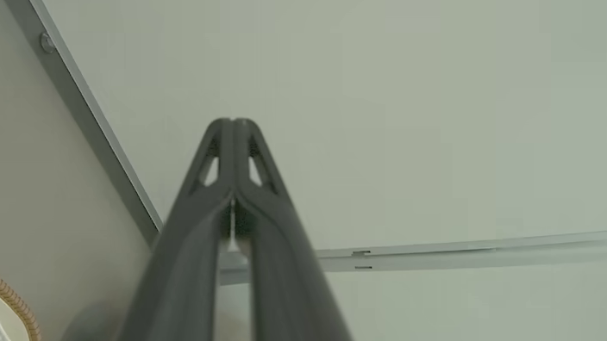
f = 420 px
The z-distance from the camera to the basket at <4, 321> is 41.1 centimetres.
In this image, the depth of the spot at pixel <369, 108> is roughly 66.9 centimetres.
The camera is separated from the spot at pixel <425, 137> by 70.0 centimetres.
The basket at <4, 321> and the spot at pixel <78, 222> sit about 32.5 centimetres from each other.
